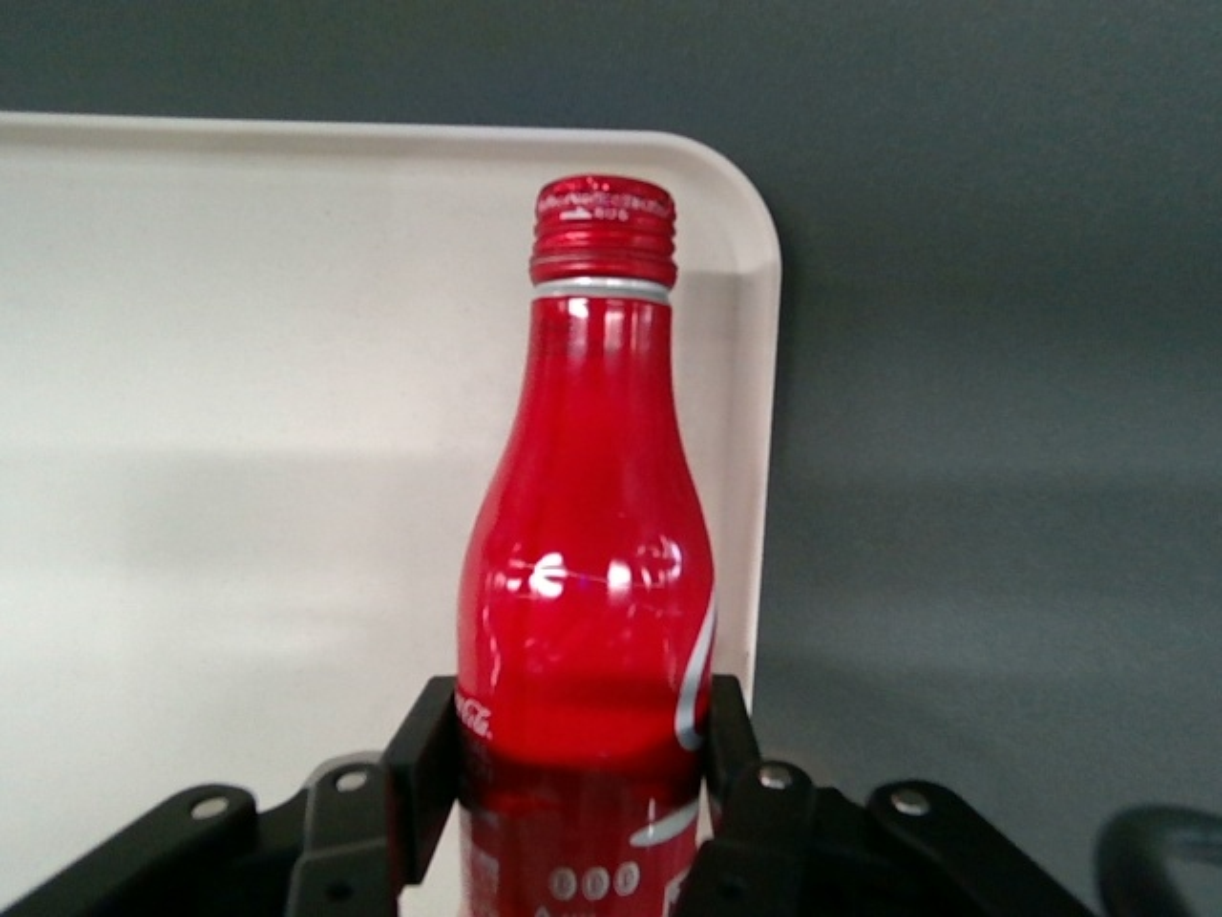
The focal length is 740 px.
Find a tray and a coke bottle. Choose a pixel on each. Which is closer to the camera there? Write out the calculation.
Tray: at (264, 319), depth ≈ 20.7 cm
Coke bottle: at (587, 572), depth ≈ 12.4 cm
Comparison: 12.4 < 20.7
Closer: coke bottle
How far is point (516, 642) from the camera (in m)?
0.126
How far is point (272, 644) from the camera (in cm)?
21.2
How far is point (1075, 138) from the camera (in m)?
0.196
